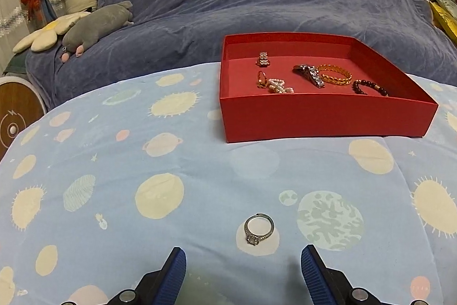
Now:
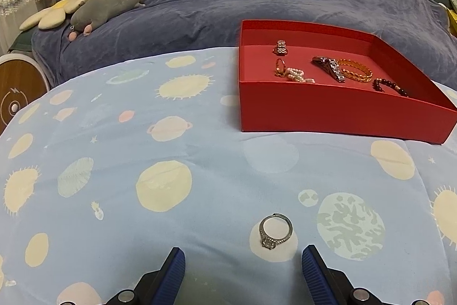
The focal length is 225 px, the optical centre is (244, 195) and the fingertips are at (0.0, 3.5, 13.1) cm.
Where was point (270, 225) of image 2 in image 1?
[254, 224]
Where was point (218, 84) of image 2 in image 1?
[205, 100]
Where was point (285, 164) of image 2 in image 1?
[267, 170]
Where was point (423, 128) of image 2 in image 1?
[402, 124]
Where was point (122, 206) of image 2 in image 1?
[123, 215]
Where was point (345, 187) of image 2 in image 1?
[323, 186]
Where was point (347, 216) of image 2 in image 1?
[325, 212]
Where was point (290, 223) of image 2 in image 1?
[272, 221]
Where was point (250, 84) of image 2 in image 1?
[232, 100]
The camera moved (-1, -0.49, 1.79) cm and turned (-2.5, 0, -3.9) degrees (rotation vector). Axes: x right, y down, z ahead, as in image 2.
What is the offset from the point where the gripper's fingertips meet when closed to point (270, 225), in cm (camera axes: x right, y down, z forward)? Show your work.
In image 1: (254, 224)
Lens distortion: small
Corrected for the turn = (254, 224) rotated by (2.5, 0, 3.9) degrees = (252, 215)
Shift in x = 252 - 270 = -18 px
Pixels from centre = 252 - 244 = 8 px
Depth = (focal length * move right - pixels from centre * move ahead) / shift = (225 * (-1) - 8 * 1.79) / (-18) = (-225 - 14.32) / (-18) = -239.32 / (-18) = 13.3 cm
Right of the camera = (x - centre x) * depth / focal length = (270 - 244) * 13.3 / 225 = 1.5 cm
Down from the camera = (y - centre y) * depth / focal length = (225 - 195) * 13.3 / 225 = 1.8 cm
From the fingertips = (right, down, depth) - fingertips = (1.5, 1.8, 13.3) - (0.0, 3.5, 13.1) = (1.5, -1.7, 0.2) cm
Would closing now pinch that exact spot? maybe
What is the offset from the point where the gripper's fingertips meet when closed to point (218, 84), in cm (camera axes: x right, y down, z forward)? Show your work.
In image 1: (205, 100)
Lens distortion: too large to triangulate
Depth: about 23.5 cm
Right of the camera: about -3.0 cm
Down from the camera: about -12.7 cm
From the fingertips = (right, down, depth) - fingertips = (-3.0, -12.7, 23.5) - (0.0, 3.5, 13.1) = (-3.0, -16.2, 10.4) cm
Would closing now pinch that exact spot? no
